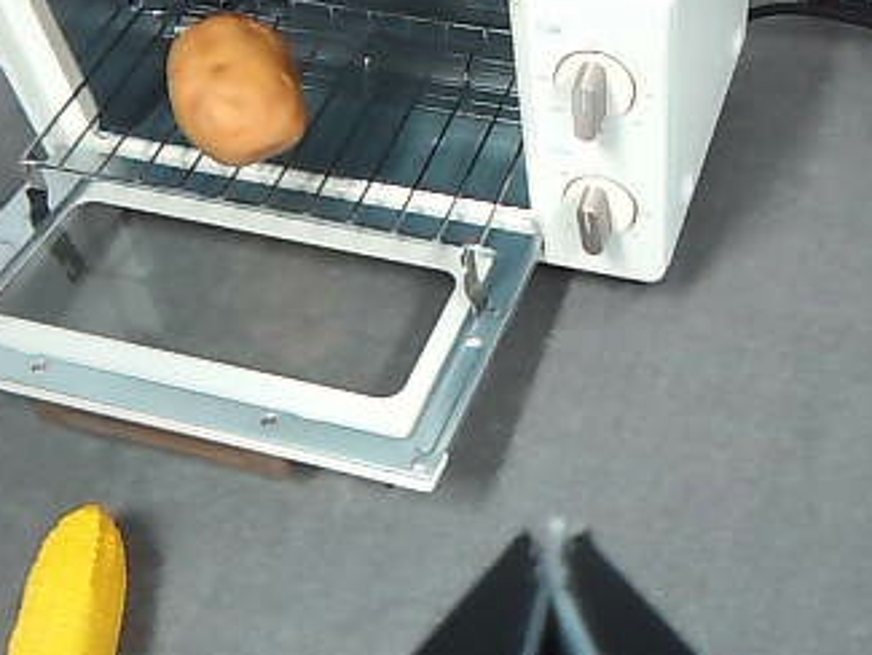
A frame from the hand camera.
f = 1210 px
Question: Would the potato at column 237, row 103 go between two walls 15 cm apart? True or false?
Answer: true

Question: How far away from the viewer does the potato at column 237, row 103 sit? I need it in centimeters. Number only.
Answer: 56.2

